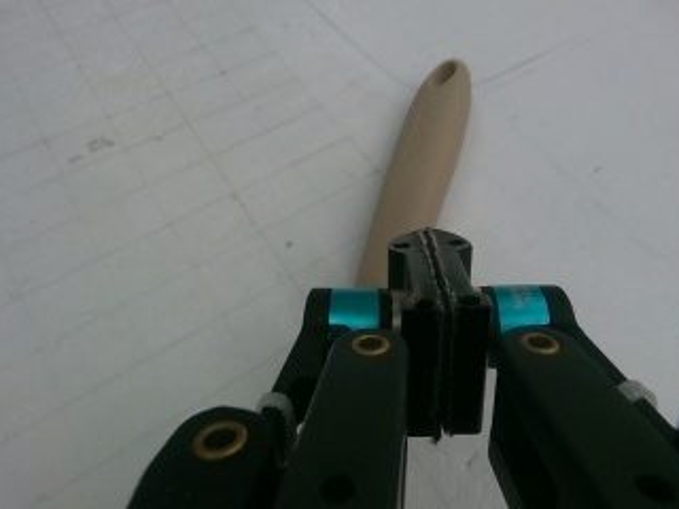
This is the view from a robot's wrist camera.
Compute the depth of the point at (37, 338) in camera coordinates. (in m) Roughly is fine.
0.14 metres
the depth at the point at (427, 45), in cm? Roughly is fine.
20 centimetres
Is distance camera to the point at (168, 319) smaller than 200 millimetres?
Yep
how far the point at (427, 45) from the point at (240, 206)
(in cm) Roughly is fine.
11 centimetres
